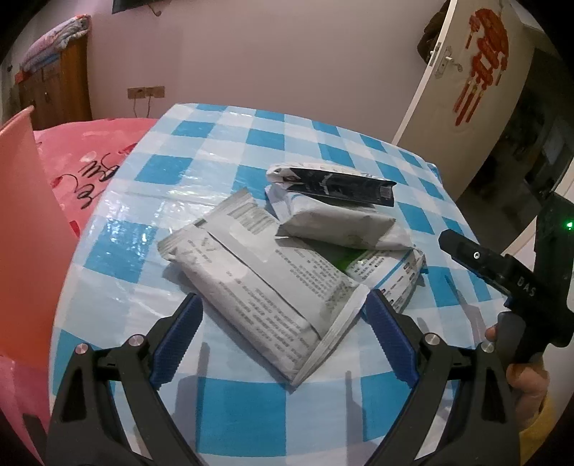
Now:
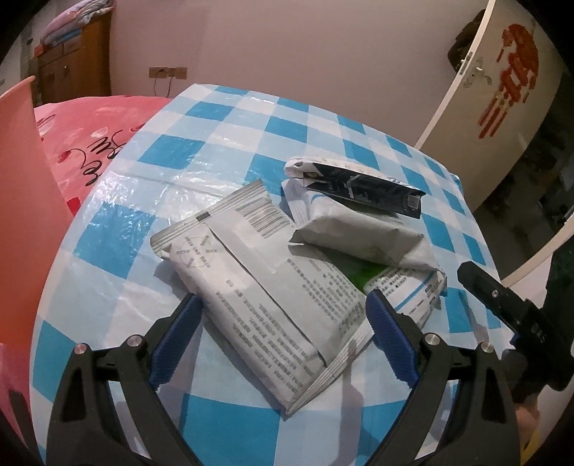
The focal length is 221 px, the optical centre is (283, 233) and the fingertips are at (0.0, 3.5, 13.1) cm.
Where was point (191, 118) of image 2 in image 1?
[178, 137]
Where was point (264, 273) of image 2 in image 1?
[257, 263]
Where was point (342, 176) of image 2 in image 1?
[317, 176]
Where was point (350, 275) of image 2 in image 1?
[333, 260]
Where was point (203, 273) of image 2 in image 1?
[206, 268]
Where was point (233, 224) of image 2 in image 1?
[227, 226]
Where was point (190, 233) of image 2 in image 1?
[191, 236]
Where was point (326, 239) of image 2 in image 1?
[307, 231]
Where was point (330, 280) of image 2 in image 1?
[314, 264]
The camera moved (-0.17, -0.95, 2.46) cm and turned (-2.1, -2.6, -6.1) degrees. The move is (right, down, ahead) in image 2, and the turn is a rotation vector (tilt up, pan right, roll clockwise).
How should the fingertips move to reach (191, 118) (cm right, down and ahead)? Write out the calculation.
In image 1: (178, 137)
Lens distortion: too large to triangulate
Depth ≈ 24.0 cm
Right of the camera ≈ -12.0 cm
Down from the camera ≈ -15.0 cm
Offset = (right, down, depth) - fingertips = (-12.0, -15.0, 24.0) - (0.0, 3.5, 13.1) = (-12.0, -18.5, 10.9) cm
Between the fingers? no
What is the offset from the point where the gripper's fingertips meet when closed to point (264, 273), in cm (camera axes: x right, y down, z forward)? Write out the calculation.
In image 1: (257, 263)
Lens distortion: small
With the camera's turn undone = (257, 263) rotated by (2.1, 2.6, 6.1) degrees = (265, 252)
Disparity in y = 252 - 273 = -21 px
Pixels from centre = 252 - 233 = 19 px
Depth = (focal length * move down - pixels from centre * move ahead) / disparity = (221 * (-0.95) - 19 * 2.46) / (-21) = (-209.95 - 46.74) / (-21) = -256.69 / (-21) = 12.2 cm
Right of the camera = (x - centre x) * depth / focal length = (264 - 283) * 12.2 / 221 = -1.0 cm
Down from the camera = (y - centre y) * depth / focal length = (273 - 233) * 12.2 / 221 = 2.2 cm
Offset = (right, down, depth) - fingertips = (-1.0, 2.2, 12.2) - (0.0, 3.5, 13.1) = (-1.0, -1.3, -0.9) cm
Between the fingers? maybe
